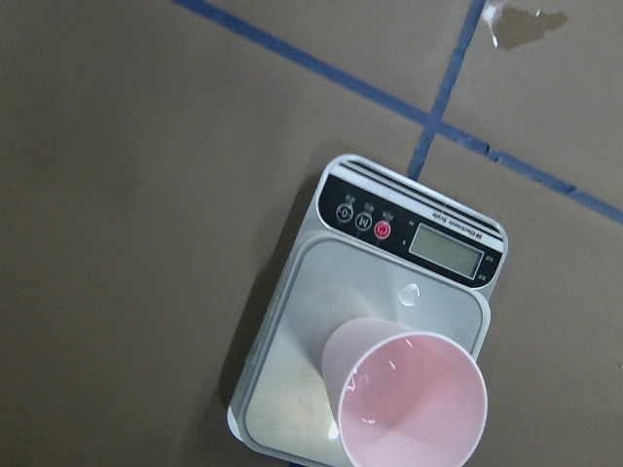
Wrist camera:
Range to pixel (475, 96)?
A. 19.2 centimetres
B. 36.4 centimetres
B
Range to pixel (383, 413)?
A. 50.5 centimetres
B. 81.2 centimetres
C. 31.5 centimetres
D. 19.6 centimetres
C
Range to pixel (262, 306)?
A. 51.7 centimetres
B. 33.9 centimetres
B
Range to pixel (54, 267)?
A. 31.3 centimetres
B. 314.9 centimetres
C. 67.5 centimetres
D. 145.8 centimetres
A
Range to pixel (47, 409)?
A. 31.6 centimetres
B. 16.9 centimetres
A
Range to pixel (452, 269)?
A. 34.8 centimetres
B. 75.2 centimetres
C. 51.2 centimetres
A
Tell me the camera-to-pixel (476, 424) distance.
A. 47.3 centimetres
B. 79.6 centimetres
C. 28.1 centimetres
C
